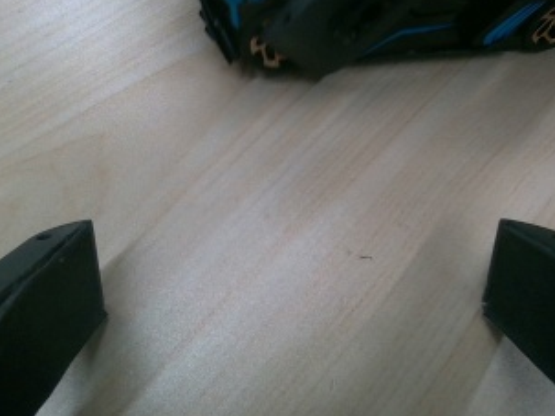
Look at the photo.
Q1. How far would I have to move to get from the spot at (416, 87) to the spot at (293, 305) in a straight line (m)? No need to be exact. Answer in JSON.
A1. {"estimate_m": 0.08}

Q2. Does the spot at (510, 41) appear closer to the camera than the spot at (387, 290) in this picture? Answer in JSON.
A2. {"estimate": false}

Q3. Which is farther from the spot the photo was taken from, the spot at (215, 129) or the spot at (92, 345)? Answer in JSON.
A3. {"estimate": "spot at (215, 129)"}

